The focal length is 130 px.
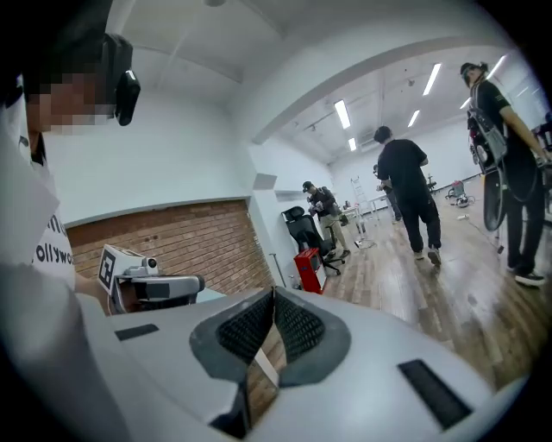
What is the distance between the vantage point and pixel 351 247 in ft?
8.233

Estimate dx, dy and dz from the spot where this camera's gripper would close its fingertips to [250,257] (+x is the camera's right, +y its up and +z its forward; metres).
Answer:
(-0.288, -0.376, 1.376)

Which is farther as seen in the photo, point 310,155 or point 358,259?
point 310,155

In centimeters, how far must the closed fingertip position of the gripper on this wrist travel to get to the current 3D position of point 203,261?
121.3

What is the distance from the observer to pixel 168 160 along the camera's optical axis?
0.918 m

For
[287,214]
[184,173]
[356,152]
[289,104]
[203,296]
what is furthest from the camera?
[356,152]

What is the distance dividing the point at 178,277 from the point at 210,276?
1.133 metres

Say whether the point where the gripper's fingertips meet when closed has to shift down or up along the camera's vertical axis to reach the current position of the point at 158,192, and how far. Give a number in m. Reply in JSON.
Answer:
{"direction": "up", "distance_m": 0.276}

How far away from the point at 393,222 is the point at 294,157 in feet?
10.520

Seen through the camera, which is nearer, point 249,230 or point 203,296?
point 203,296

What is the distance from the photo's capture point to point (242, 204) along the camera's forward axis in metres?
1.623

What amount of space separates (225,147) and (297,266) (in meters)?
1.719

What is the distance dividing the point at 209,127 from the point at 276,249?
177.0cm

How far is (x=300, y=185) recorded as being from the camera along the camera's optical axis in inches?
110.58

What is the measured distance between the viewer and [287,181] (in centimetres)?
242.0

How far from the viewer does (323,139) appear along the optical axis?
386.0 centimetres

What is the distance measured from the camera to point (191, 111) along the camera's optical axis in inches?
46.36

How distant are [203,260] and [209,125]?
63.64 inches

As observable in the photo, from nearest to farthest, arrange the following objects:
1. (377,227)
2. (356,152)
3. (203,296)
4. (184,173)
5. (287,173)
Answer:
(203,296) → (184,173) → (287,173) → (377,227) → (356,152)

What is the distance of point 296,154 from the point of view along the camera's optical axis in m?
3.245

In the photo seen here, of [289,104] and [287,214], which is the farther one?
[287,214]

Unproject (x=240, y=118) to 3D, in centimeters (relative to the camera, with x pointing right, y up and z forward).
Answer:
(-50.6, 146.2, 154.7)

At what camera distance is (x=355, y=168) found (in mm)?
4995

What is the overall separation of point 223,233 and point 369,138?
6.259 meters

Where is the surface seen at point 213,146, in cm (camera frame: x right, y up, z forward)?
(-73.4, 88.3, 133.1)

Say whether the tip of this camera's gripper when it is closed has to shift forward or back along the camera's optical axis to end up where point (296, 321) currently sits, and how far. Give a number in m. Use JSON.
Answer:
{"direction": "back", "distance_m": 0.030}

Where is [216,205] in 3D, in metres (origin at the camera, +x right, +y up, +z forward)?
(-0.638, 0.165, 1.340)
